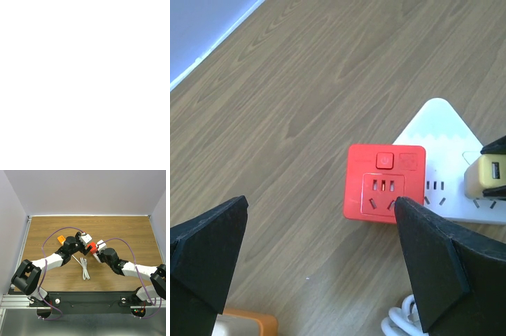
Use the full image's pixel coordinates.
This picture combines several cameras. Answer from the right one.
What's the left-right separation from the fingertips to the red cube located at (385,183)? Tell me briefly.
Roughly 0.05 meters right.
Is the yellow plug located at (501,175) right of the gripper or left of it? Tell me briefly.
right
How far must I translate sideways so my jaws align with the strip located at (441,134)? Tell me briefly.
0.11 meters right, approximately.
What's the approach-axis offset to the strip located at (441,134) from the fingertips? Answer in a sentence.
The strip located at (441,134) is 0.11 meters ahead.
